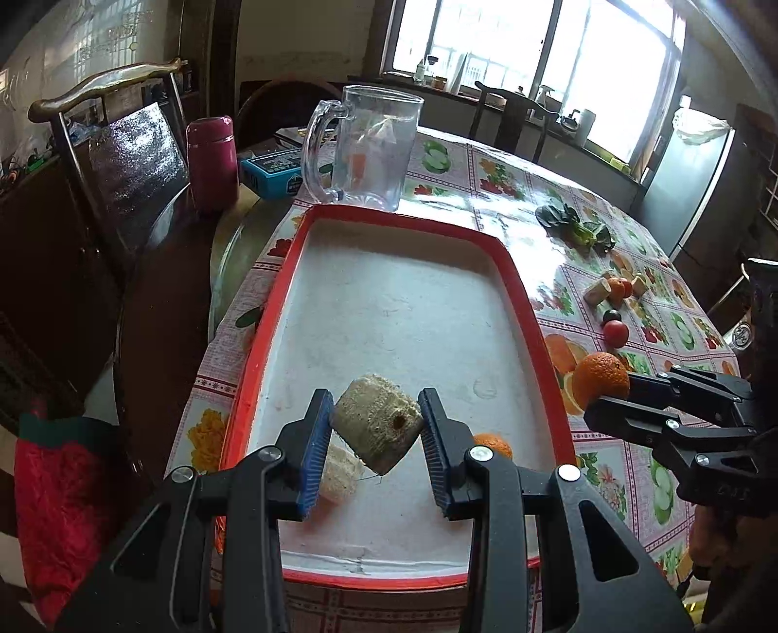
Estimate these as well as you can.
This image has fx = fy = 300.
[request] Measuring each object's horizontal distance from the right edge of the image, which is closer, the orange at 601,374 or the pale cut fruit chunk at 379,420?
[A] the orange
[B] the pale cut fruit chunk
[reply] [A] the orange
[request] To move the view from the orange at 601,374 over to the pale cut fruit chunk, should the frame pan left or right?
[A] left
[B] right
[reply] [A] left
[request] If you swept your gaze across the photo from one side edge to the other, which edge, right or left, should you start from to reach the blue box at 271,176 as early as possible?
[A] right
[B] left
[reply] [B] left
